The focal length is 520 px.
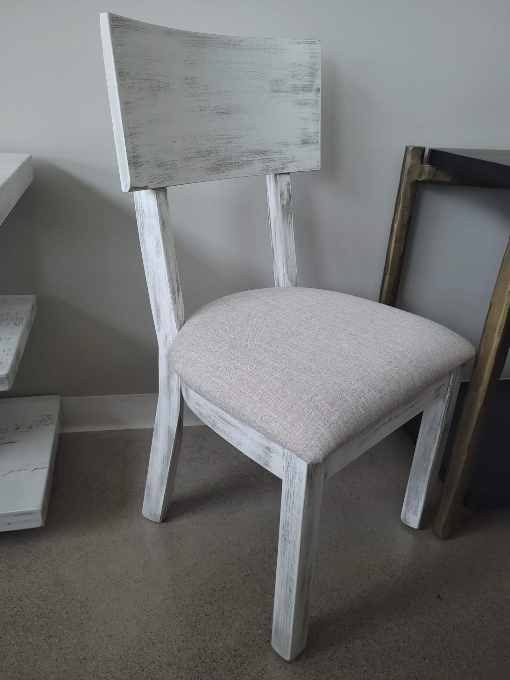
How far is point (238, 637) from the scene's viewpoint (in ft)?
2.62

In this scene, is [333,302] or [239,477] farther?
[239,477]

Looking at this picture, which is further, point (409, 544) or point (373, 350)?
point (409, 544)

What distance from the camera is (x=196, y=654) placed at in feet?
2.52

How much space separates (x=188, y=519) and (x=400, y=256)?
0.72 m

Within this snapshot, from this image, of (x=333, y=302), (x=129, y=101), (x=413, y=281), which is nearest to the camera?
(x=129, y=101)

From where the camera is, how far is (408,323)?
2.68 ft

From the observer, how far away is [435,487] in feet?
3.73

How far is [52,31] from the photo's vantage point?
931 millimetres

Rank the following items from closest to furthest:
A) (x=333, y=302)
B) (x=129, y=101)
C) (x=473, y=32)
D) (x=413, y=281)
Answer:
1. (x=129, y=101)
2. (x=333, y=302)
3. (x=473, y=32)
4. (x=413, y=281)

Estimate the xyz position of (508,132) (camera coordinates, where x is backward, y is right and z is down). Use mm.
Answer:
(-1163, 566, -463)

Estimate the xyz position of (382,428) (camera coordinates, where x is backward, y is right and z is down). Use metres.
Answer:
(-0.75, 0.18, 0.13)

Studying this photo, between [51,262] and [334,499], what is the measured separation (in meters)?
0.78

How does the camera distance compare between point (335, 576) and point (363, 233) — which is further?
point (363, 233)

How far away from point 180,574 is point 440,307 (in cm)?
88

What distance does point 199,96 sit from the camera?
2.67 ft

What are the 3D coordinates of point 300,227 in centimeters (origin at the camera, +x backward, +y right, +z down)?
(-117, 10, -25)

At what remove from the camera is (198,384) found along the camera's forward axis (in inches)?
28.2

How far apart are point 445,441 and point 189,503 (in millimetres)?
514

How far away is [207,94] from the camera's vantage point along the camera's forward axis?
0.82 m

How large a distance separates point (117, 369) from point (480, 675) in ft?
3.03

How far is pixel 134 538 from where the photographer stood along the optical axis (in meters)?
0.97

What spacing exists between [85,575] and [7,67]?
910 millimetres
